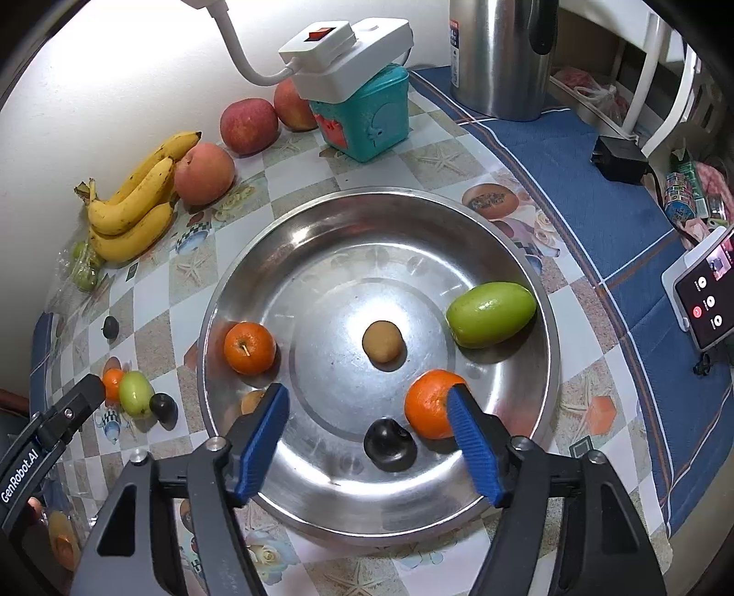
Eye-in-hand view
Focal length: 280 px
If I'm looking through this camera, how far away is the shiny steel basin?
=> about 8.1 in
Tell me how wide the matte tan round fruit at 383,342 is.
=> about 0.9 in
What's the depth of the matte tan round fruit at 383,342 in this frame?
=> about 6.4 in
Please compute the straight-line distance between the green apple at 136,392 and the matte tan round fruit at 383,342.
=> about 8.4 in
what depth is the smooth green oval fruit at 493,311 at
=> about 5.6 in
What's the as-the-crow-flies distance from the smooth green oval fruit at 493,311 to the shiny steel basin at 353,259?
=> about 4.3 in
